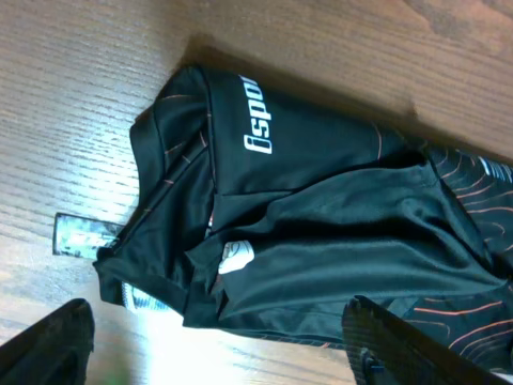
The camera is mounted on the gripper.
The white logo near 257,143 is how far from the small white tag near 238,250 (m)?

Roughly 0.065 meters.

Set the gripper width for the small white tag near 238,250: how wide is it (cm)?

I'd put it at 1.9 centimeters.

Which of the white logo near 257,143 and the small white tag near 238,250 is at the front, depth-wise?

the white logo

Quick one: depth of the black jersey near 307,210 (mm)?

That's 207 millimeters.

